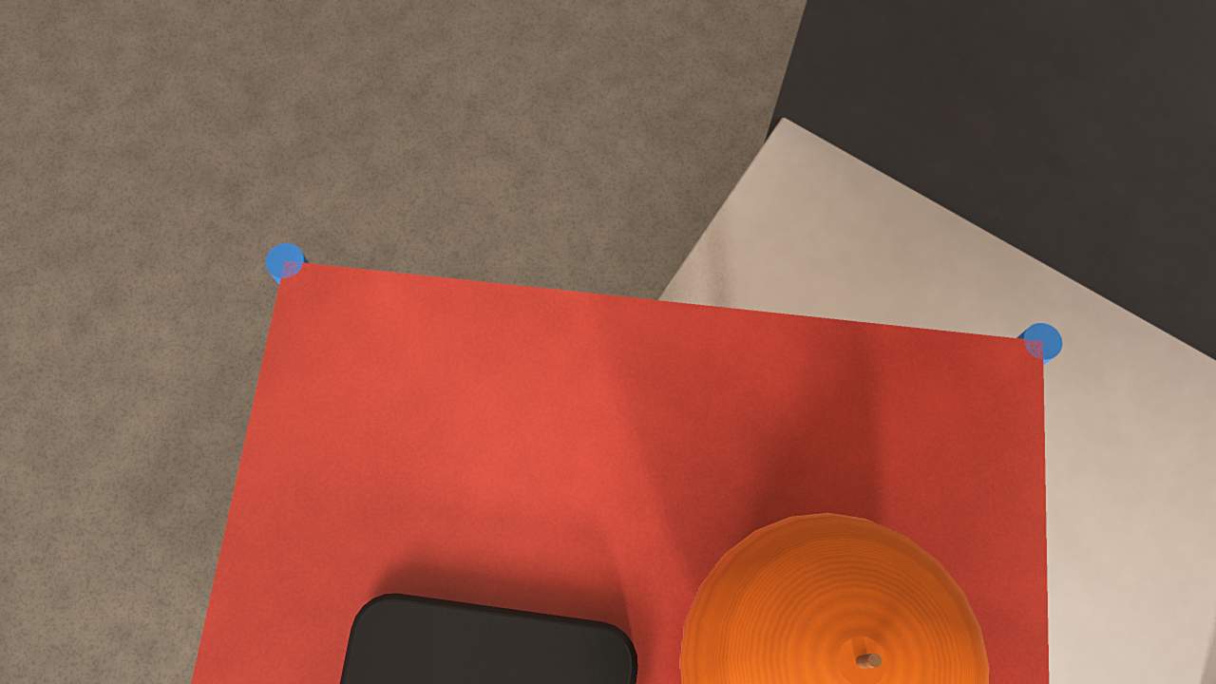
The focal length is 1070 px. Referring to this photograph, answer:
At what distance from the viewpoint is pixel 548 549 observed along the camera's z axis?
0.891 feet

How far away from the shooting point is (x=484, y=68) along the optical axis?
2118 mm

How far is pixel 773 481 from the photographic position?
0.278 metres

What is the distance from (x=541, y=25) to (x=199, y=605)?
1268 millimetres

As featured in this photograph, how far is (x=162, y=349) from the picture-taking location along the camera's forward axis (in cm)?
193.2

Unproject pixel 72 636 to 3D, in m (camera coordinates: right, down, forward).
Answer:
(-0.892, 0.491, 1.774)

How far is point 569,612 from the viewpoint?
267 millimetres

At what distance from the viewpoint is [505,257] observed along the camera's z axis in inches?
78.42

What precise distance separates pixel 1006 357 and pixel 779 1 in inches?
79.65

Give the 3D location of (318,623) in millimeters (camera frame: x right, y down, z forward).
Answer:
(-72, 70, 266)

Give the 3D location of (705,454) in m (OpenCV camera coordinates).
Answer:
(0.026, 0.030, 0.280)

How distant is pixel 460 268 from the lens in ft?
6.511

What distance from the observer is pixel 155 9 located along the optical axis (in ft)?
7.072

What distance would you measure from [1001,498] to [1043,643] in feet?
0.121

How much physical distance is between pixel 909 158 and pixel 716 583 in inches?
32.02

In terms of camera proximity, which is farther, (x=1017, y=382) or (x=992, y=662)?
(x=1017, y=382)

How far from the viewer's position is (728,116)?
2.088 meters

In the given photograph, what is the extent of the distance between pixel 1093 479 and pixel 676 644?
775 millimetres

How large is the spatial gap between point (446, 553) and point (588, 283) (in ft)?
5.622
